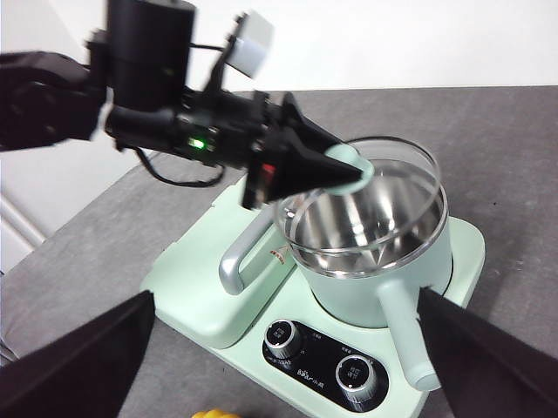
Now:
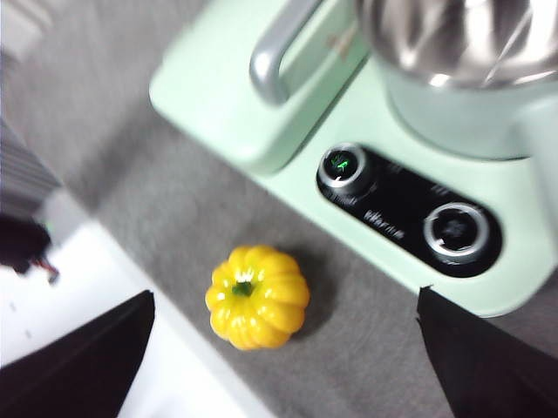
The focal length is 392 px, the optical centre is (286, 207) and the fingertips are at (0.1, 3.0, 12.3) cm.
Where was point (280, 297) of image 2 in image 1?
out of view
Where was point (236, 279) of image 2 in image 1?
out of view
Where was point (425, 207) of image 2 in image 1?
[336, 359]
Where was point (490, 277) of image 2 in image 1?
[382, 408]
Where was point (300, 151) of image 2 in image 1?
[251, 328]
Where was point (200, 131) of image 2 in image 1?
[178, 313]
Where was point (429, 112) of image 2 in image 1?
[333, 294]
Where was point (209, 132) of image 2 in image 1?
[185, 313]
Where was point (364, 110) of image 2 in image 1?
[295, 297]
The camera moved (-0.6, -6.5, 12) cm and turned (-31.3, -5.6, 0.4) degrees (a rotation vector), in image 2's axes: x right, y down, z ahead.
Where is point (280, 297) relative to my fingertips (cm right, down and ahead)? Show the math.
In image 1: out of view, so can't triangulate
Depth by eye ≈ 28.8 cm
Right of the camera = (x - centre x) * depth / focal length = (280 - 286) * 28.8 / 392 = -0.4 cm
Down from the camera = (y - centre y) * depth / focal length = (297 - 207) * 28.8 / 392 = 6.6 cm
From the fingertips = (right, down, depth) - fingertips = (-0.4, 6.6, 28.8) - (0.1, 3.0, 12.3) = (-0.5, 3.6, 16.5) cm
Between the fingers? no
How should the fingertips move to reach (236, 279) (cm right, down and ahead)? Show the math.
In image 1: out of view, so can't triangulate
Depth by eye ≈ 30.9 cm
Right of the camera = (x - centre x) * depth / focal length = (236 - 286) * 30.9 / 392 = -3.9 cm
Down from the camera = (y - centre y) * depth / focal length = (279 - 207) * 30.9 / 392 = 5.7 cm
From the fingertips = (right, down, depth) - fingertips = (-3.9, 5.7, 30.9) - (0.1, 3.0, 12.3) = (-4.0, 2.7, 18.6) cm
Between the fingers? no
